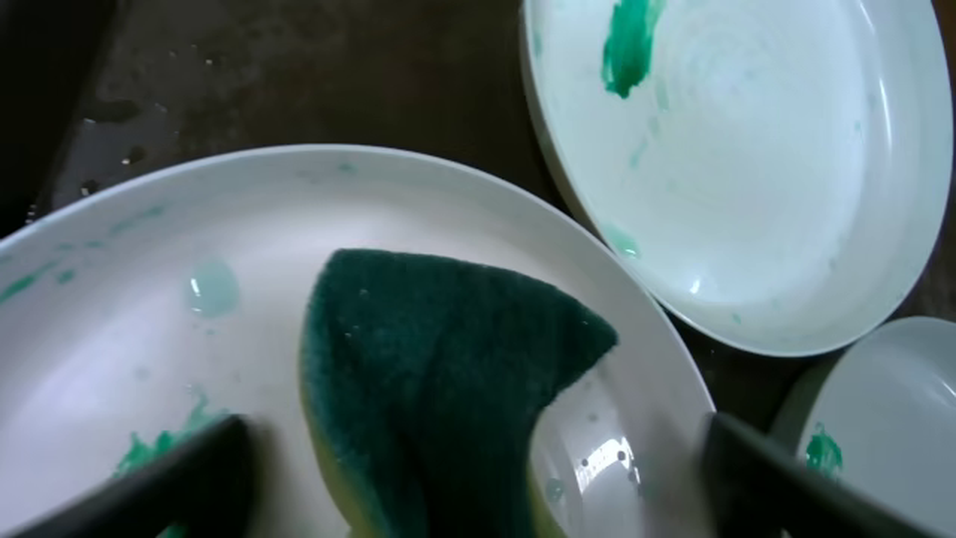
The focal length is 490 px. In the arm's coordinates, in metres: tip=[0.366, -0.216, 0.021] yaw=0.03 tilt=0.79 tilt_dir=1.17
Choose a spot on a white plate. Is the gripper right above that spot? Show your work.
White plate: pixel (230, 223)
Where the gripper would land: (437, 432)
Error right in the image ~ -0.050 m
Error up in the image ~ 0.043 m
Image right, in the arm's axes = (cos(yaw), sin(yaw)) = (cos(0.03), sin(0.03)) = (1.000, 0.030)
Image up, in the arm's axes = (-sin(yaw), cos(yaw)) = (-0.030, 1.000)
Move = error right * image right + error up * image up = -0.050 * (1.000, 0.030) + 0.043 * (-0.030, 1.000) = (-0.051, 0.041) m
Target = tip + move = (0.366, -0.216) + (-0.051, 0.041) = (0.315, -0.175) m
Length of the move = sqrt((-0.051)**2 + 0.041**2) = 0.065 m
Lined up (within 0.02 m)? 0.065 >= 0.02, so no
